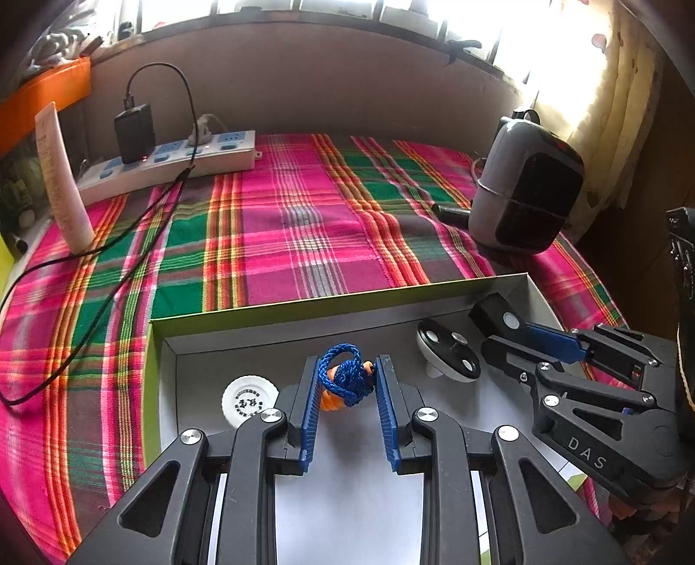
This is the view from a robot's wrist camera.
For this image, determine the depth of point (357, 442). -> 11.6 centimeters
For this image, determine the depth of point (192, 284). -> 15.4 centimeters
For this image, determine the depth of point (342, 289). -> 17.3 centimeters
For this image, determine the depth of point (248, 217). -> 20.4 centimeters
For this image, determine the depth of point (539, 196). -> 17.8 centimeters
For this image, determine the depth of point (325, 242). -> 19.9 centimeters
